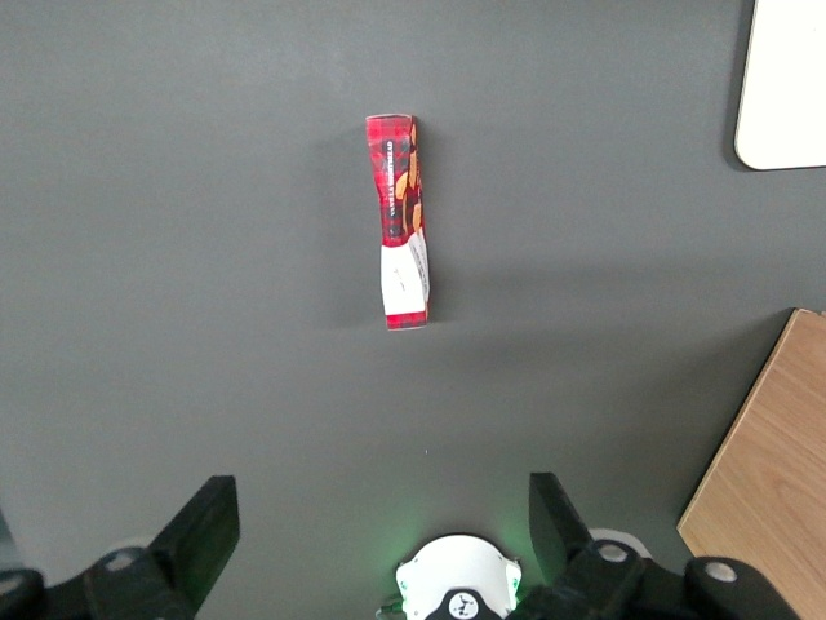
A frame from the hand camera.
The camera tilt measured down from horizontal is 71 deg.
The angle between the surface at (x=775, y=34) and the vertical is 84 deg.
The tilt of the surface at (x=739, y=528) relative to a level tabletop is 85 deg.
